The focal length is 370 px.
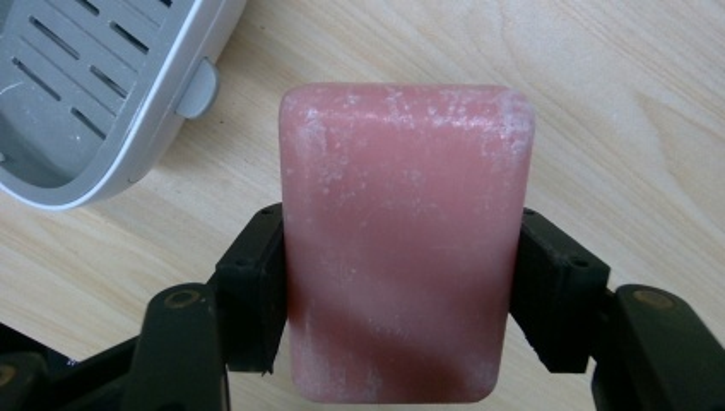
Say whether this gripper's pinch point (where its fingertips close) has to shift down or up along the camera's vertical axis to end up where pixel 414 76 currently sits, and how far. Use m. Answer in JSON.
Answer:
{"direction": "up", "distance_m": 0.061}

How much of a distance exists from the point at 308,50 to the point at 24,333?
0.209 m

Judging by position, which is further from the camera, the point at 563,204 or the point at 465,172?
the point at 563,204

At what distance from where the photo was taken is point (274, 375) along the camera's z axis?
0.642ft

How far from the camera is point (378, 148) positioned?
7.1 centimetres

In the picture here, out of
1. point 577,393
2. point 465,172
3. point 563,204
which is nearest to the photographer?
point 465,172

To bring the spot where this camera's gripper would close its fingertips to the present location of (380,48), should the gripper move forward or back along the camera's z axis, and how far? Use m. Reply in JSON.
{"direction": "forward", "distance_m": 0.043}

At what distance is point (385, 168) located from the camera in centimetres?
7.2

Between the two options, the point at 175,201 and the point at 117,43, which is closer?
the point at 117,43

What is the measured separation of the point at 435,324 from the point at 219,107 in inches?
5.20

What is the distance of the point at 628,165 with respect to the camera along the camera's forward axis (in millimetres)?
163

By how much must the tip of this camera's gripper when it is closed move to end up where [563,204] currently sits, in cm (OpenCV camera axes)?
(8.3, -0.7, 5.6)

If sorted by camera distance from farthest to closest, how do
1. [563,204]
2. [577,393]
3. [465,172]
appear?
[577,393] → [563,204] → [465,172]

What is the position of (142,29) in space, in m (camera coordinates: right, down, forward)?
(-0.073, -0.059, 0.123)

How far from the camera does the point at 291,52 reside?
0.513 ft

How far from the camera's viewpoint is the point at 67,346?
0.646ft

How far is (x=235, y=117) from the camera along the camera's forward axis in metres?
0.163

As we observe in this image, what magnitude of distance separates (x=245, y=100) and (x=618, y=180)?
0.169 meters

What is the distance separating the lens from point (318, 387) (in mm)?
88

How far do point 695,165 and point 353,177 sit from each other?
17.3cm

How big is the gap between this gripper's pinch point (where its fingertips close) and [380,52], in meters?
0.082

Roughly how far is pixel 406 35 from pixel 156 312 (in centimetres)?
13.7

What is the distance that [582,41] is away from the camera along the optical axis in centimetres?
15.1

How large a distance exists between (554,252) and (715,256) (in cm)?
16.0

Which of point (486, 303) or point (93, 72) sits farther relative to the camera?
point (93, 72)

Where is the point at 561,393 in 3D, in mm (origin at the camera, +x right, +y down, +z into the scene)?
(104, 98, 193)

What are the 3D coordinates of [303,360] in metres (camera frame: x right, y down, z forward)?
(-0.014, 0.036, 0.087)
